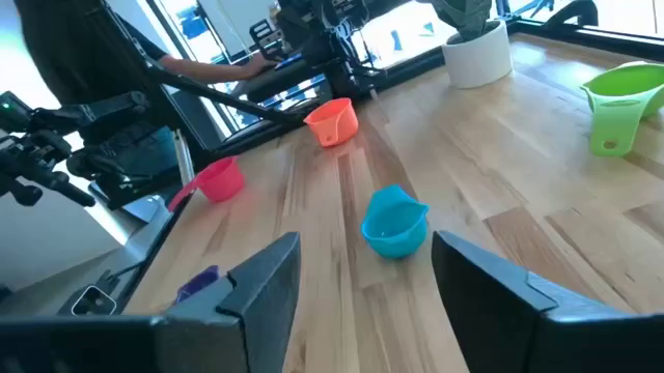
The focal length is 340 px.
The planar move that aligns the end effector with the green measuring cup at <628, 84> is 28.5 centimeters to the right and 3.5 centimeters up.
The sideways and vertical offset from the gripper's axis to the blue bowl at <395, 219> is 4.5 centimeters to the right and 8.9 centimeters down.
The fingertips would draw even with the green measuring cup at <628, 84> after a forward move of 26.1 centimeters.
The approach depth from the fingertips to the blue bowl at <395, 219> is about 20.2 centimeters.
